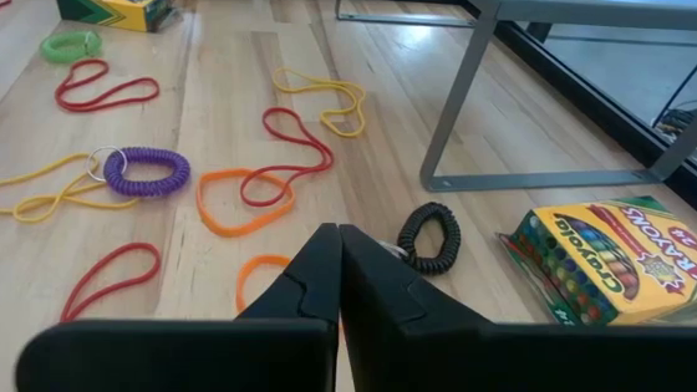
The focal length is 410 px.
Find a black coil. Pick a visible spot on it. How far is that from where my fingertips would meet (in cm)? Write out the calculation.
Where the fingertips would meet: at (344, 240), depth ≈ 10.9 cm
Black coil: at (431, 266), depth ≈ 23.0 cm
Ahead = object depth − fingertip depth = 23.0 − 10.9 = 12.1 cm
Right of the fingertips ≈ 6.1 cm
Down from the fingertips ≈ 3.6 cm
Distance = √(ahead² + right² + down²) = √(12.1² + 6.1² + 3.6²) = 14.0 cm
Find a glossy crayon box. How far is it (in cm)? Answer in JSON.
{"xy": [620, 256], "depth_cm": 22.4}
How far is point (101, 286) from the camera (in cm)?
20.5
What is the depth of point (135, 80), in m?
0.35
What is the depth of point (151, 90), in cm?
34.5
